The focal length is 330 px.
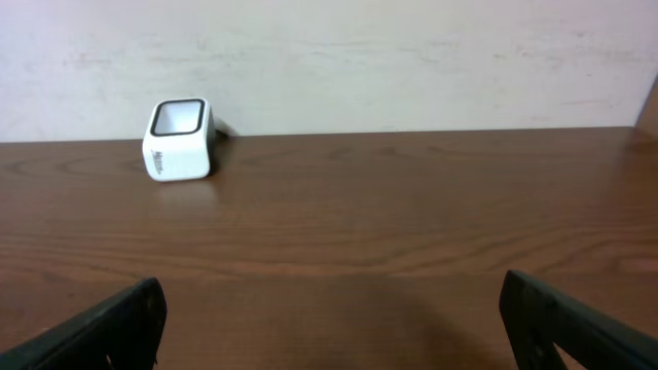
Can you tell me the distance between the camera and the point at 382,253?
0.333 meters

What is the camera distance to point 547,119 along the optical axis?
57.0 centimetres

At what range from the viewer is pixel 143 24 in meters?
0.504

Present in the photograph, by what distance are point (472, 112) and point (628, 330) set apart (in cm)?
56.0

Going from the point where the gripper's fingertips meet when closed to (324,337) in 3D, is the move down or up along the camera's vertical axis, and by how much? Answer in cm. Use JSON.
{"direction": "down", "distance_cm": 8.4}

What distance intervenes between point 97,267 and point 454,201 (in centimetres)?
39.7

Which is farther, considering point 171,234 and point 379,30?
point 379,30

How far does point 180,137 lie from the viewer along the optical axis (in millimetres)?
448

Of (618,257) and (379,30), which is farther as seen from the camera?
(379,30)

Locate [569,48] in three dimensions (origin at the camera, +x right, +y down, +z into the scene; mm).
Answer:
(376, -209, 511)

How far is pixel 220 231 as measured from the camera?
0.373 metres

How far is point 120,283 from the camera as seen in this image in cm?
31.3

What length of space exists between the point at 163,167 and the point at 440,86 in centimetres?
44.0

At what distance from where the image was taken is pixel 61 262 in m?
0.339

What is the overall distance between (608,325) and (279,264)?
0.941ft

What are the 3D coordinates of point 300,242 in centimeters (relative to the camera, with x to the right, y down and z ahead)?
(-2.7, 6.2, 35.4)

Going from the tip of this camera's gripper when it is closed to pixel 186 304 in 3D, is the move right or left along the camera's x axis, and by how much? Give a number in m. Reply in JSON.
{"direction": "left", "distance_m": 0.121}

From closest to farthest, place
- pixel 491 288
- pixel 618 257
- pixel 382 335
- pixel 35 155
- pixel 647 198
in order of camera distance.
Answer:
pixel 382 335, pixel 491 288, pixel 618 257, pixel 647 198, pixel 35 155

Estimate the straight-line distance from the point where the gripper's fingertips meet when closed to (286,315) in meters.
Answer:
0.199

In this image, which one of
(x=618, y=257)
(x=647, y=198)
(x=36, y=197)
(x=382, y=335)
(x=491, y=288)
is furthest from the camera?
(x=36, y=197)

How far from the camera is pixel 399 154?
0.515m

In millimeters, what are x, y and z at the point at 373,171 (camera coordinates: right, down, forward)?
(67, -18, 474)

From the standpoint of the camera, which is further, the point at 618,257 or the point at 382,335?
the point at 618,257

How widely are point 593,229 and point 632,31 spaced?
1.189 feet

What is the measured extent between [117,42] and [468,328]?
0.608 metres

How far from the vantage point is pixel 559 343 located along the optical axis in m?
0.072

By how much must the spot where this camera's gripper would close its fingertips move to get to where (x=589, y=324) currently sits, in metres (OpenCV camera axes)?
(0.051, -0.007, -0.031)
